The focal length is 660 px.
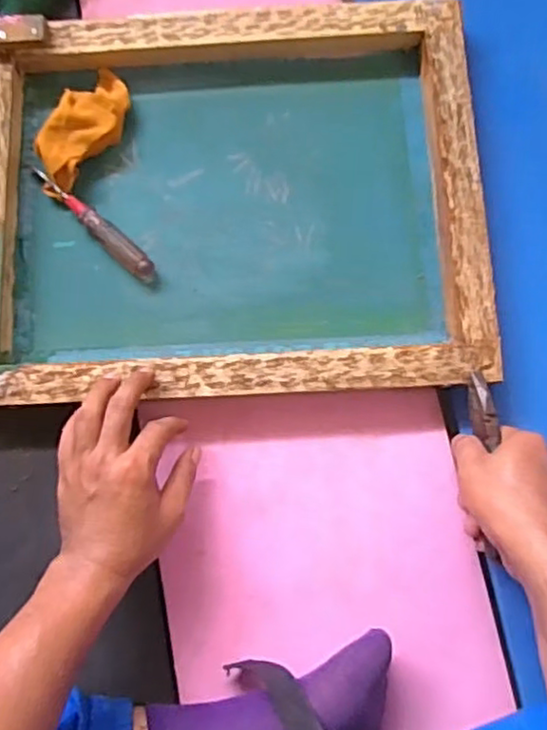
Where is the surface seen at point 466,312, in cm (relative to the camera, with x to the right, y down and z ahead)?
(16.7, -4.7, 58.5)

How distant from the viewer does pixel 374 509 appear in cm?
59.2

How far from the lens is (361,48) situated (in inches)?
24.30

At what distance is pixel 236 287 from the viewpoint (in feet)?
2.03

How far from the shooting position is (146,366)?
56.8 centimetres

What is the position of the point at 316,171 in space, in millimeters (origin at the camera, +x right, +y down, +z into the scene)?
(41, -188, 628)

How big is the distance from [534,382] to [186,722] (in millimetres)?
406

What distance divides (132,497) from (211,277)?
0.22m

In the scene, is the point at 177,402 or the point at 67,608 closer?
the point at 67,608

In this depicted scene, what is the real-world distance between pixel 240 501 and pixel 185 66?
41.5 cm

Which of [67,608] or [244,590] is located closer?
[67,608]

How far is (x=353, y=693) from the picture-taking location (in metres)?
0.52

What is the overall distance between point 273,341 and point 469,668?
0.31 metres

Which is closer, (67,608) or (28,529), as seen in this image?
(67,608)

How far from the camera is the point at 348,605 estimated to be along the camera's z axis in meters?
0.58

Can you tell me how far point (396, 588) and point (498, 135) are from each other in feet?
1.39

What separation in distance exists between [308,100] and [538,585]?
459 millimetres

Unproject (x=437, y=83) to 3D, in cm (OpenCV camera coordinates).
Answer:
(15.2, -26.3, 60.2)

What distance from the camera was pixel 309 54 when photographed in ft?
2.04

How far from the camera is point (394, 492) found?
0.59 meters

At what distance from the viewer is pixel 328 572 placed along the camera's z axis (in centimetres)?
58.8
